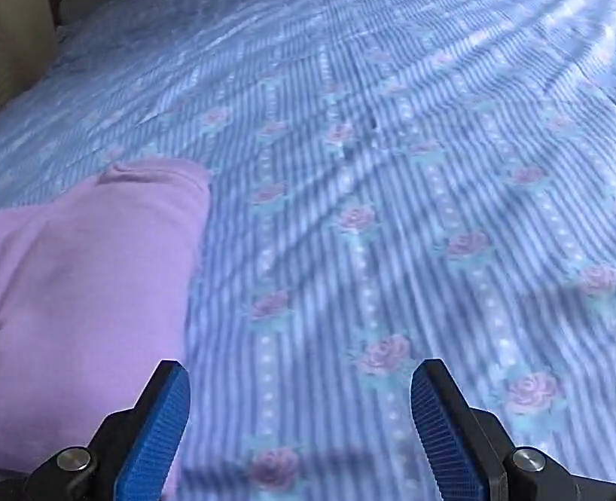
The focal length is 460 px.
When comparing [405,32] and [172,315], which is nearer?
[172,315]

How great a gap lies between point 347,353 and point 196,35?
704mm

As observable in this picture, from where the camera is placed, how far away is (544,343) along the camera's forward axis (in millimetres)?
170

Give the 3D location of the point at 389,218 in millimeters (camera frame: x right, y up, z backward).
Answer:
(44, 17, -246)

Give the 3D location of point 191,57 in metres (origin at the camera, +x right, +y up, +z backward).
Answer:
(-0.162, 0.269, -0.593)

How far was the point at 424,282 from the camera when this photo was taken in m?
0.211

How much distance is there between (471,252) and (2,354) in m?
0.219

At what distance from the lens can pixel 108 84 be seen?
0.659 m

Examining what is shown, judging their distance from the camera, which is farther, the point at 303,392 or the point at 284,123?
the point at 284,123

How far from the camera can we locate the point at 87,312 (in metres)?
0.181

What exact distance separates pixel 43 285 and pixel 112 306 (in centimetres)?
4.5

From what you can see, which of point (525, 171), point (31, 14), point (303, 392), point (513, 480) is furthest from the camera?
point (31, 14)

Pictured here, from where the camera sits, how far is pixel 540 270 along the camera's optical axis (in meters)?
0.195

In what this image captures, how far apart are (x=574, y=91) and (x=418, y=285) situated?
0.219 m

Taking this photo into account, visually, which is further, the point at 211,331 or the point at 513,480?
the point at 211,331

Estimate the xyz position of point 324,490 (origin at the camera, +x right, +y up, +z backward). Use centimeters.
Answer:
(0.6, -8.8, -15.5)

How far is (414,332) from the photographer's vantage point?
193 millimetres

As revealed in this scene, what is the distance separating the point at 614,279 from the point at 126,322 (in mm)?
218

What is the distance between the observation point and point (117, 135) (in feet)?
1.472

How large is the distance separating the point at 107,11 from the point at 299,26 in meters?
1.200

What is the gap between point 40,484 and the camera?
62 millimetres

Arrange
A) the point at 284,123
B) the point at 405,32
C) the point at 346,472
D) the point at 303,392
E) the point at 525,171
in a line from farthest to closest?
1. the point at 405,32
2. the point at 284,123
3. the point at 525,171
4. the point at 303,392
5. the point at 346,472

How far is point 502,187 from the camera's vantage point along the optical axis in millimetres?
243
